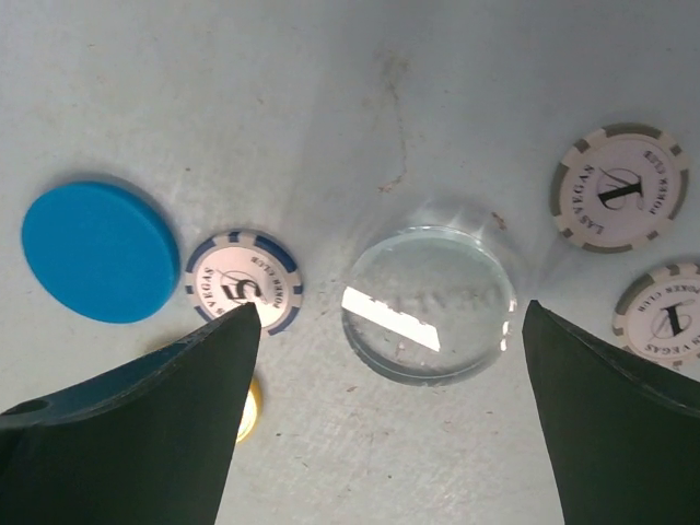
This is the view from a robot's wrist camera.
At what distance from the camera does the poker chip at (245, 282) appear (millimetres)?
162 mm

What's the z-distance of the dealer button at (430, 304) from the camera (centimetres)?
15.9 cm

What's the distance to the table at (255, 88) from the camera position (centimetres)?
13.7 cm

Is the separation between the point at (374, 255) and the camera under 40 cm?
yes

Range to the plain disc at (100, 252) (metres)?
0.162 m

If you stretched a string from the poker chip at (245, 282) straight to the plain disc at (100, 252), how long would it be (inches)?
1.9 in

